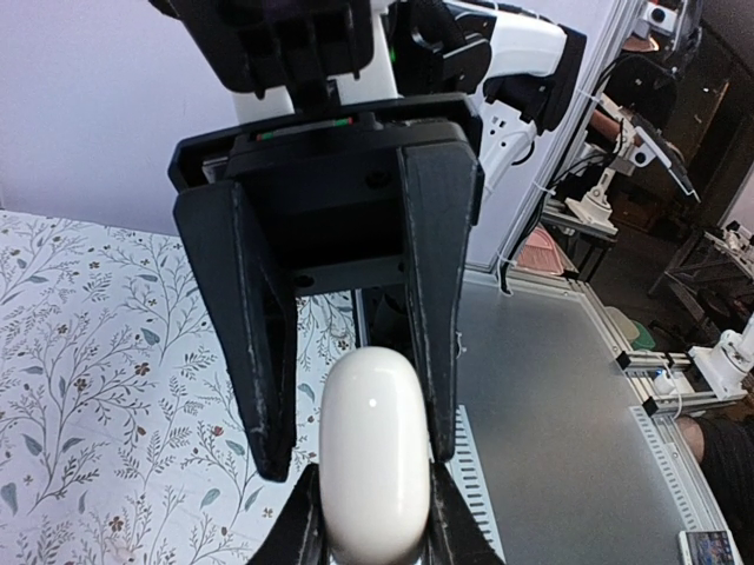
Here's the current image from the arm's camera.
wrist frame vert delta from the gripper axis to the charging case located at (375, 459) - 0.026 meters up
